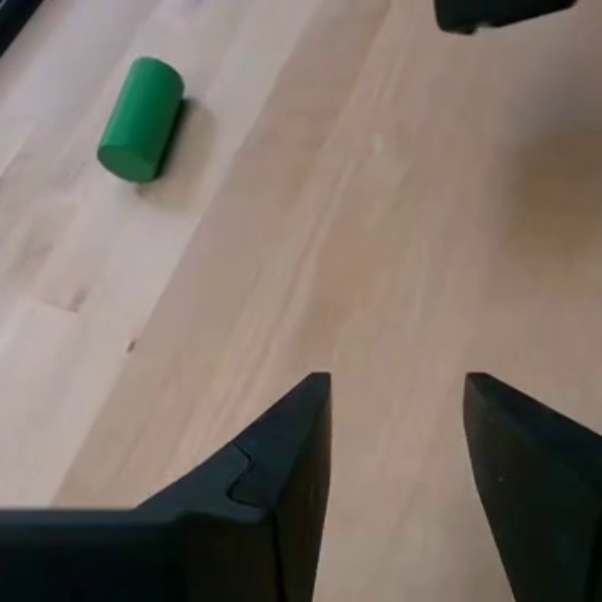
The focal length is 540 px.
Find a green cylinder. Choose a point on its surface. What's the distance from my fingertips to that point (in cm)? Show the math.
Where the fingertips would meet: pixel (392, 401), depth ≈ 11.0 cm
Green cylinder: pixel (142, 119), depth ≈ 27.9 cm
Forward = object depth - fingertip depth = 27.9 - 11.0 = 16.9 cm
Right of the fingertips ≈ -11.3 cm
Down from the fingertips ≈ -11.6 cm
Straight-line distance = sqrt(forward^2 + right^2 + down^2) = sqrt(16.9^2 + (-11.3)^2 + (-11.6)^2) = 23.4 cm
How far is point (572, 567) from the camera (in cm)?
6.3
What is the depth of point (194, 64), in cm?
32.3
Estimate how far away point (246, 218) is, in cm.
24.9
